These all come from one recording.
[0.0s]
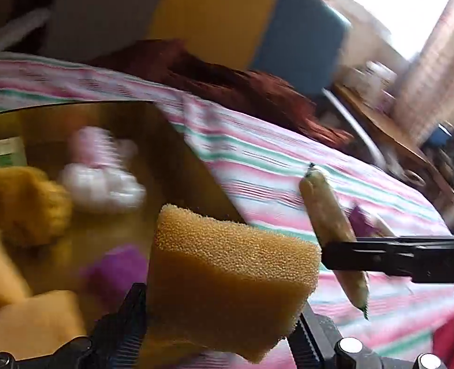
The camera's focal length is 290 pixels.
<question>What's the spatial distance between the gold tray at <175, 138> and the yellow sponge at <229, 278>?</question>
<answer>25.3 cm</answer>
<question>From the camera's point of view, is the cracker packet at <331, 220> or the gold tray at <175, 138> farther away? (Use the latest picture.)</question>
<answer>the gold tray</answer>
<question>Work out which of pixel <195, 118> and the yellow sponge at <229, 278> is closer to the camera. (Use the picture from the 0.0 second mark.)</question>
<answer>the yellow sponge at <229, 278></answer>
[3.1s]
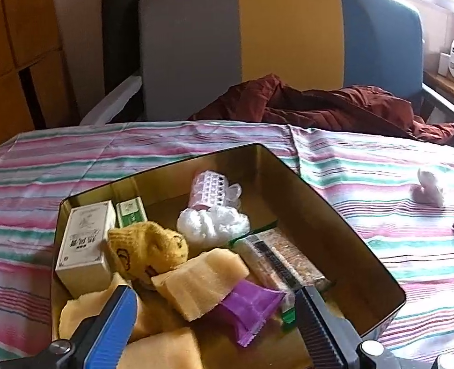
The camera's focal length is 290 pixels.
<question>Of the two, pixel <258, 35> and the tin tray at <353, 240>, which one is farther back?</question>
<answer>pixel <258, 35></answer>
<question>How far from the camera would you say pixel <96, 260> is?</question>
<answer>23.2 cm</answer>
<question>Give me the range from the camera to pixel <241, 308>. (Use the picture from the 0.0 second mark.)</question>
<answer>8.7 cm</answer>
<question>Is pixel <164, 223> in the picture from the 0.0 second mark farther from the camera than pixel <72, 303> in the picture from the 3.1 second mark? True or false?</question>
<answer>false</answer>
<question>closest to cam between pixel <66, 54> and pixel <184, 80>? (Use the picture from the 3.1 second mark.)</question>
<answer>pixel <184, 80></answer>
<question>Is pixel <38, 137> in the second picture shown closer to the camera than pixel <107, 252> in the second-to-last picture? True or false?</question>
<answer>false</answer>
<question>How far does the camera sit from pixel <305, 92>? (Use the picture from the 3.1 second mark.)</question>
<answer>67.4 cm</answer>
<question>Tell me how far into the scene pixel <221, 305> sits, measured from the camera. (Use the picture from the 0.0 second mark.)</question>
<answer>8.8 cm</answer>
